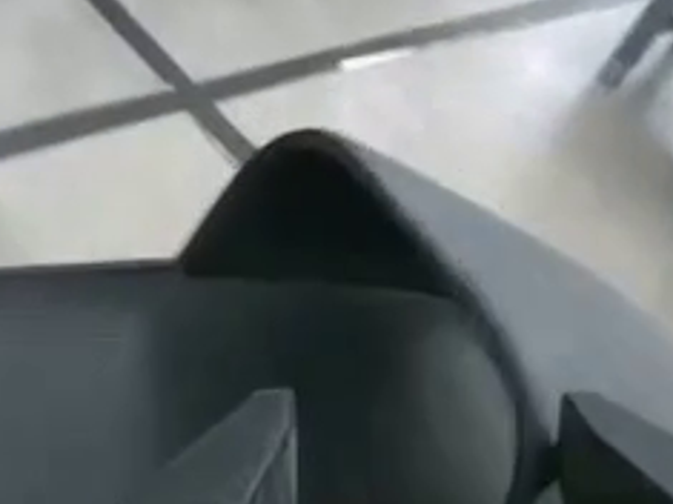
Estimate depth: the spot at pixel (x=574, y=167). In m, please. roughly 2.604 m
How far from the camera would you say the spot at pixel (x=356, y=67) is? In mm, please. roughly 2513 mm
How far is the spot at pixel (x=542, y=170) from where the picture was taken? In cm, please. roughly 253.1 cm
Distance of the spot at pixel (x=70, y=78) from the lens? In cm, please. roughly 207.1 cm
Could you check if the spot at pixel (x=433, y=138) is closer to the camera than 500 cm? yes
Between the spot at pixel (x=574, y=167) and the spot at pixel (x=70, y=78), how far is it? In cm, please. roughly 136.7 cm
